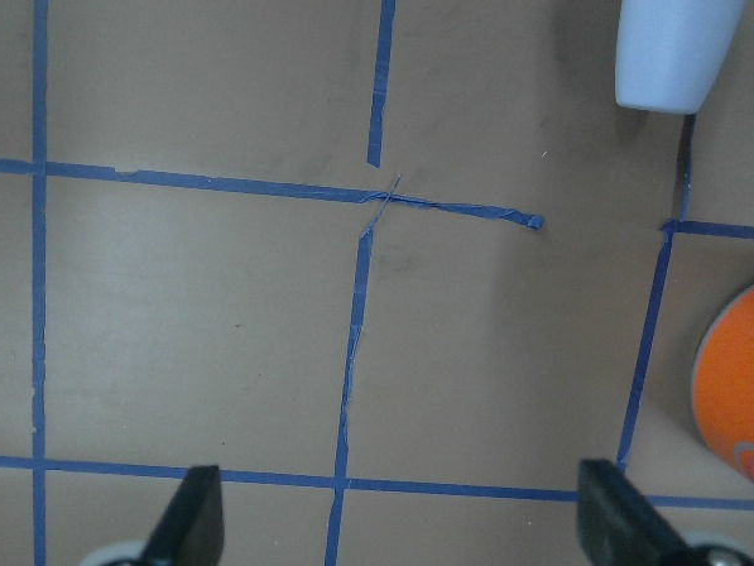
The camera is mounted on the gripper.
(1) Would a 11 centimeters advance of the gripper push its fingertips past the spot where they're even with the orange can at column 731, row 383?
Solution: nope
(2) is the robot's gripper to the right of the cup at column 672, row 28?
Solution: nope
(3) If the cup at column 672, row 28 were slid to the orange can at column 731, row 383, which way would it move in the image, down or up?
Solution: down
(4) Does the orange can at column 731, row 383 need to be pushed right or left to be horizontally centred in the photo?
Solution: left
(5) Along the gripper's pointing axis, does a displacement of 40 centimeters bring the fingertips beyond the plane level with the cup at column 672, row 28?
Solution: yep
